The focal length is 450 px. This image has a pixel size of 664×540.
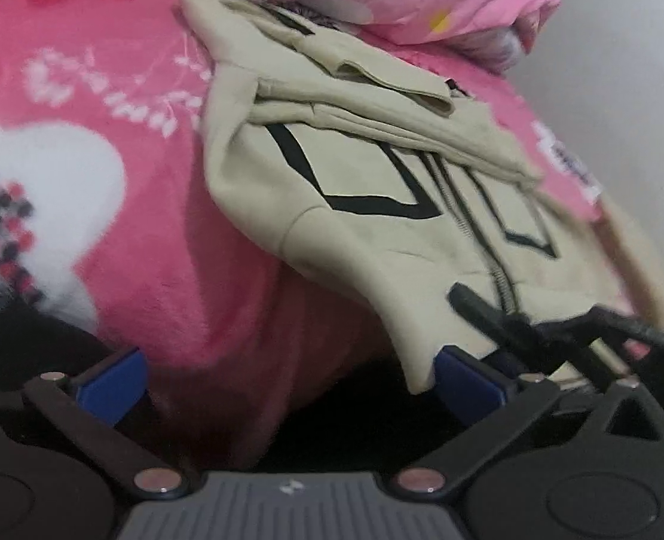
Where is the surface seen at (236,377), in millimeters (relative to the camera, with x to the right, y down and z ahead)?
(-50, 58, 232)

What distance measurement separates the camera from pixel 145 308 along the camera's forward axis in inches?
8.13

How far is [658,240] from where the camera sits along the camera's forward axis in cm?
124.8

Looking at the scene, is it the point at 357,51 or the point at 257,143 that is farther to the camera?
the point at 357,51

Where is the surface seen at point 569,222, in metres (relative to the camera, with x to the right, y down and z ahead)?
(0.307, -0.056, 0.514)

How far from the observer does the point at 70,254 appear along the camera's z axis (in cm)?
19.0

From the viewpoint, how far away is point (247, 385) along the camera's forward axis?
0.778 feet

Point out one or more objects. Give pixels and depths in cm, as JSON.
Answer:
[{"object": "pink bed blanket", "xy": [141, 268], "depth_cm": 20.9}]

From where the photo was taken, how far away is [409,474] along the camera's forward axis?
6.4cm

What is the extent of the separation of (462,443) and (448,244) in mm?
260

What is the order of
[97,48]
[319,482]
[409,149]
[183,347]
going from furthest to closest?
[409,149] > [97,48] > [183,347] > [319,482]

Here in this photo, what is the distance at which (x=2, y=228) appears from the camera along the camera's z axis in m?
0.172

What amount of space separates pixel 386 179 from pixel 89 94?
225mm

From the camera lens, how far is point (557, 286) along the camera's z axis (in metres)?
0.397

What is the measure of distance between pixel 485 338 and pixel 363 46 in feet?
1.362

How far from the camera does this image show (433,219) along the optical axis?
330 mm

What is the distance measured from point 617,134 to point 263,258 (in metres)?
1.692

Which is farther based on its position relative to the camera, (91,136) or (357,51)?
(357,51)
